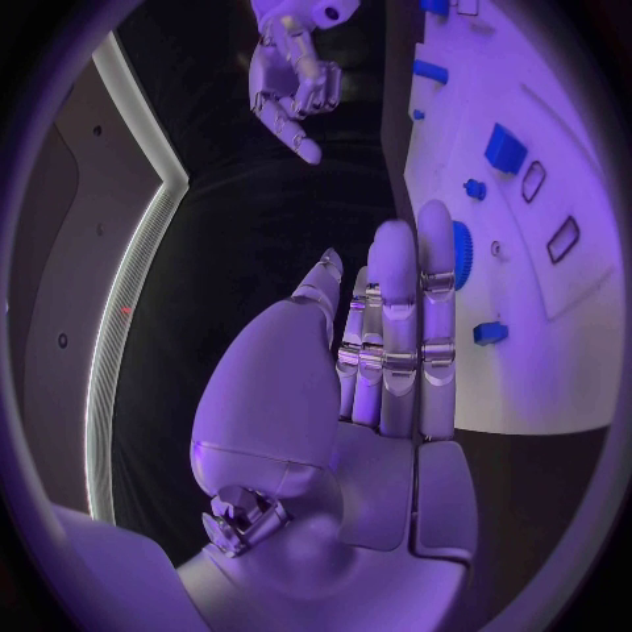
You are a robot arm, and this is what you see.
Check whether the distance from the camera to the point at [196, 279] exceeds 1 m.
=> no
Which is the more distant of the point at [285, 250] and the point at [181, 235]?
=> the point at [181, 235]
Which object has the greater depth, the point at [356, 220] or the point at [277, 178]?
=> the point at [277, 178]
i need the depth for the point at [348, 167]
=> 0.770 m
